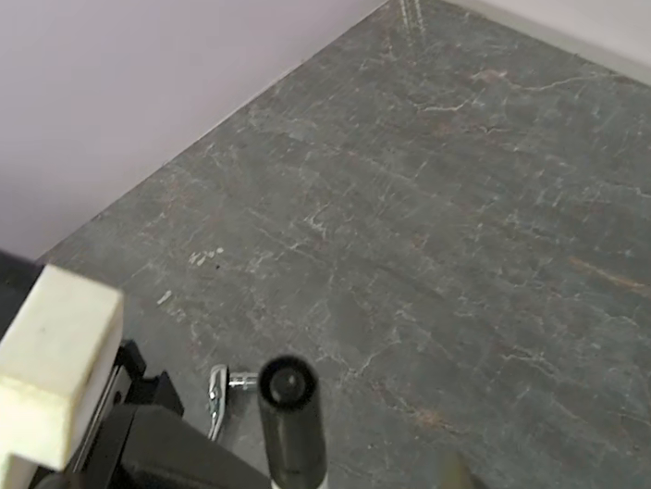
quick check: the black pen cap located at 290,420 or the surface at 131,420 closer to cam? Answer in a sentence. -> That would be the black pen cap located at 290,420.
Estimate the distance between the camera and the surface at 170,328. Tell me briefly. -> About 0.586 m.
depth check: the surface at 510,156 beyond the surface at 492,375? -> yes
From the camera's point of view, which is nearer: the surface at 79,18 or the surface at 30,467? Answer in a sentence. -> I'd say the surface at 30,467.
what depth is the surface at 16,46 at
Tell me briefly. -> Close to 0.592 m.
